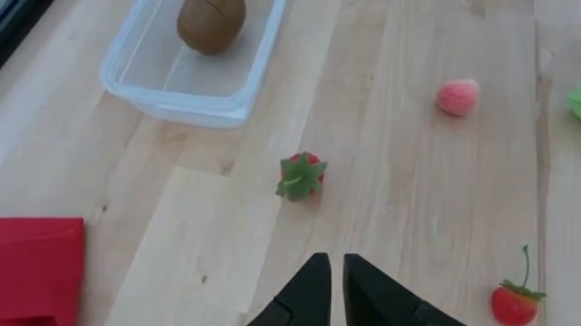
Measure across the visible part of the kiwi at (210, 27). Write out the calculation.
Physical size ≈ 5.5 cm
Opposite edges: (177, 27), (241, 27)
Apparent size = 241 - 177 = 64 px
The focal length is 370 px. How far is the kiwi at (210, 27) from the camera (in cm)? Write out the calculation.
Depth = focal length * physical size / apparent size = 370 * 5.5 / 64 = 31.8 cm
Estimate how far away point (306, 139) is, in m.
0.303
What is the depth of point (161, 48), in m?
0.329
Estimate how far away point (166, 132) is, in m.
0.310
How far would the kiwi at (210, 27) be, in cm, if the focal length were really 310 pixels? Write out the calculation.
Depth = focal length * physical size / apparent size = 310 * 5.5 / 64 = 26.6 cm
